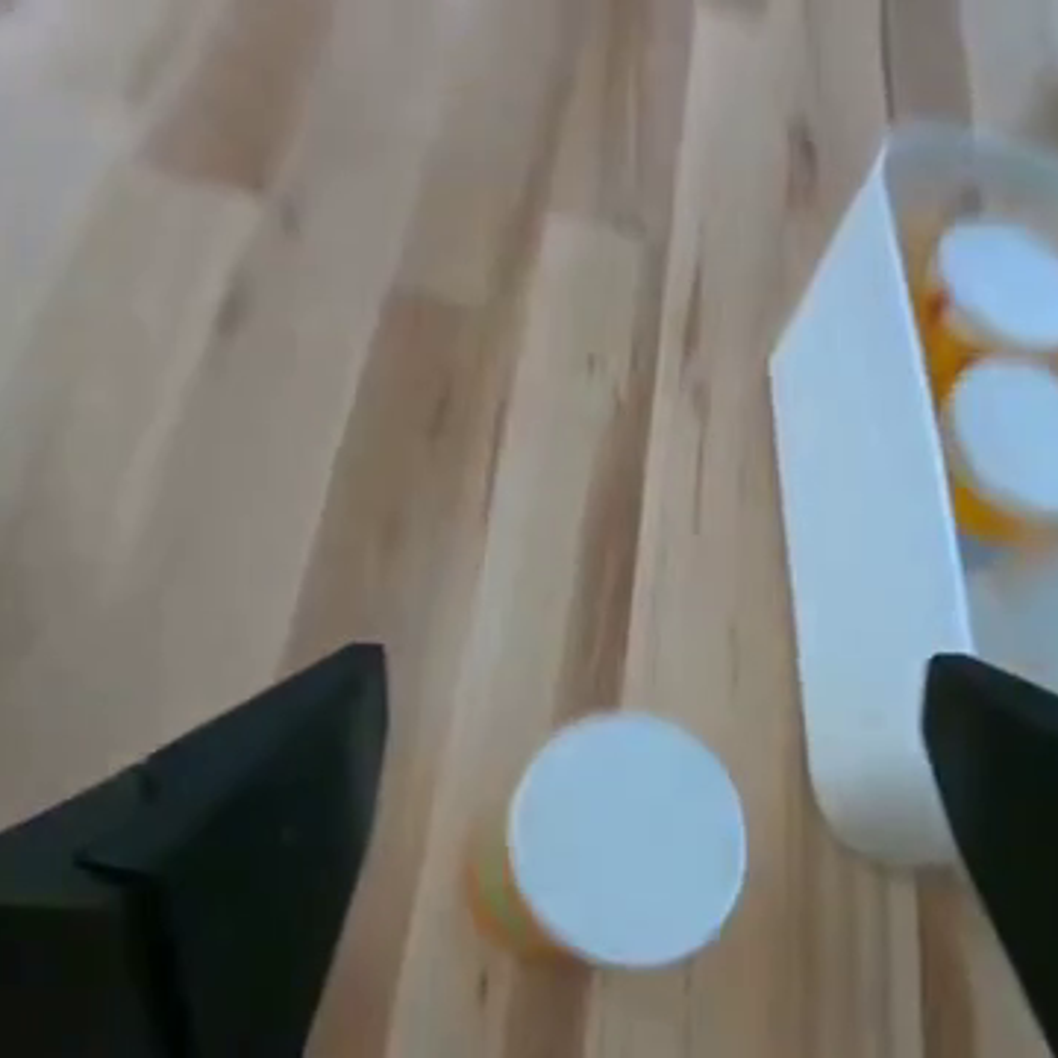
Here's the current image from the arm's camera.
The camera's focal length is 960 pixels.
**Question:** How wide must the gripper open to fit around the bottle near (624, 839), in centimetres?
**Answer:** Approximately 4.7 centimetres.

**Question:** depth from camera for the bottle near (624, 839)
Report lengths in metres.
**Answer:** It's about 0.180 metres away.

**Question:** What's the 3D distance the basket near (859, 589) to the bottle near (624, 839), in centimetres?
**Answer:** Just about 10.3 centimetres.

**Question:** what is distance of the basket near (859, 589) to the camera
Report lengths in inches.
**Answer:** The depth is 9.8 inches.

